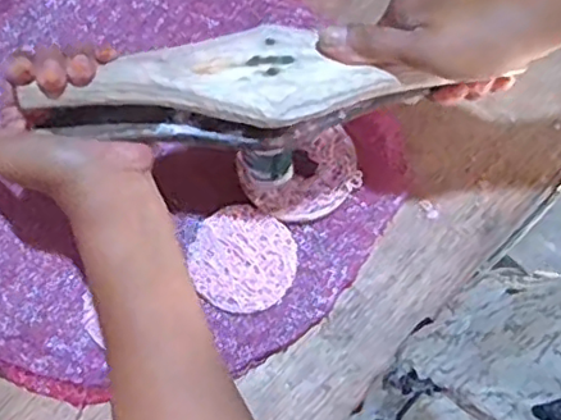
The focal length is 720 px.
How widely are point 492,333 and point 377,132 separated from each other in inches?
8.27

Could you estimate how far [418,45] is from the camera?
40.3cm

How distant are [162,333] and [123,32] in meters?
0.28

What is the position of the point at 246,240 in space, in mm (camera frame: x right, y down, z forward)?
(-25, 22, 513)

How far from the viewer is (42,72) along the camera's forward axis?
403 millimetres

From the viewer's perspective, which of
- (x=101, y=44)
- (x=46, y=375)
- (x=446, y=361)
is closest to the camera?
(x=446, y=361)

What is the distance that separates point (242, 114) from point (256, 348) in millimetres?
174

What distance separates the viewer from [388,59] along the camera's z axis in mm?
414

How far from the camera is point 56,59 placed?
409 millimetres

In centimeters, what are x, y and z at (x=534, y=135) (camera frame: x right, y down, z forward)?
(19.1, -5.5, 56.0)

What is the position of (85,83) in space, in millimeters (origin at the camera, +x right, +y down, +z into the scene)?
(-112, -72, 410)

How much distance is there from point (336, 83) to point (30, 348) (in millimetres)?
276

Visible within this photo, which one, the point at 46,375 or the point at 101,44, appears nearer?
the point at 46,375

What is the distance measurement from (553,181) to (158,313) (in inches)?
12.38

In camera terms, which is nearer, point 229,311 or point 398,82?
point 398,82

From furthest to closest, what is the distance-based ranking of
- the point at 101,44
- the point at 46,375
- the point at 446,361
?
the point at 101,44
the point at 46,375
the point at 446,361

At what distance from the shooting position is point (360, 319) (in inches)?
20.16

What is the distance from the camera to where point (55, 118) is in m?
0.44

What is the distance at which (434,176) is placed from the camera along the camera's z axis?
54.3 cm

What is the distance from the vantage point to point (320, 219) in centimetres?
52.3

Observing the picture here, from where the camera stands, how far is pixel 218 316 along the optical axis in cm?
50.0

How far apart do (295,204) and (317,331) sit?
9.3cm

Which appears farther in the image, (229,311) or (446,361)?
(229,311)
